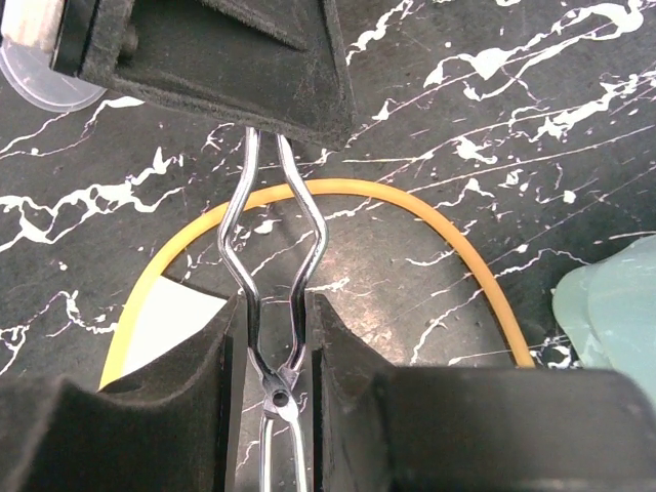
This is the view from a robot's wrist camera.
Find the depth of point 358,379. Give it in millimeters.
77 mm.
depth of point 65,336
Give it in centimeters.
20.7 cm.
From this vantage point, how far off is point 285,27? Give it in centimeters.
10.7 cm.
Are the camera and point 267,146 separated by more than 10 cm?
Yes.
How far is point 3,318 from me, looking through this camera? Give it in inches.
8.1 in.
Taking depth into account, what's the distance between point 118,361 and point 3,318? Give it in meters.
0.063 m.
